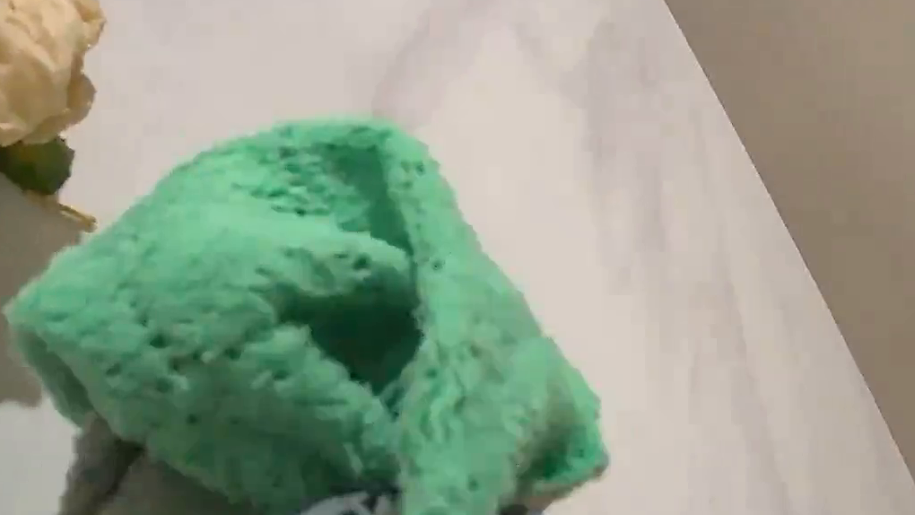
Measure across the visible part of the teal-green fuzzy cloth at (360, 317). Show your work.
Real size ≈ 4.8 cm
Edge pixels: (218, 496), (456, 199)
Size in pixels = sqrt((456 - 218)^2 + (496 - 199)^2) = 381 px
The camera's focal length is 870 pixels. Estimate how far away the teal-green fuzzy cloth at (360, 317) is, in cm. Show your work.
Depth = focal length * real size / size in pixels = 870 * 4.8 / 381 = 11.0 cm
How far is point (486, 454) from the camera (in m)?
0.094
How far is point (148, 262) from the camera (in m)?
0.108
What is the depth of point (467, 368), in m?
0.099
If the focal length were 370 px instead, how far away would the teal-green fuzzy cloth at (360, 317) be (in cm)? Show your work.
Depth = focal length * real size / size in pixels = 370 * 4.8 / 381 = 4.7 cm
